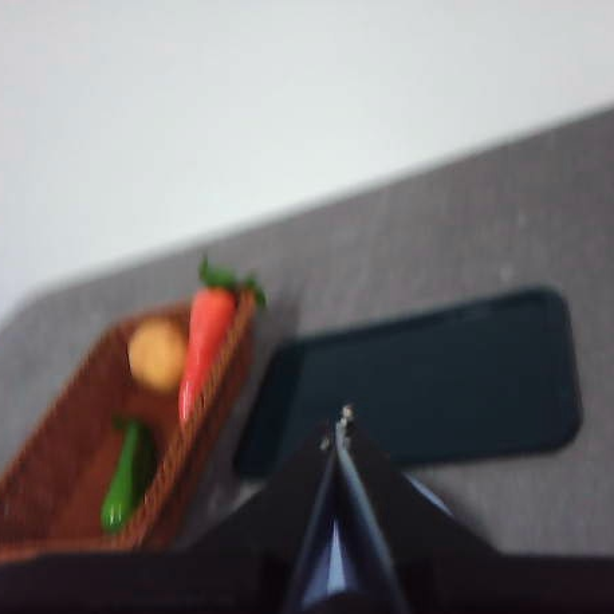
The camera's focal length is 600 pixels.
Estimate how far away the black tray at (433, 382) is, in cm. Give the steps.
Actual size: about 27.1 cm
Opposite edges: (252, 405), (575, 365)
Size in the image = sqrt((575 - 252)^2 + (405 - 365)^2) = 325 px
Distance = focal length * actual size / size in the image = 600 * 27.1 / 325 = 50.0 cm
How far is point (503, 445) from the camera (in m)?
0.395
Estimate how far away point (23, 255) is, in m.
0.977
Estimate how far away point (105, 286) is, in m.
0.912
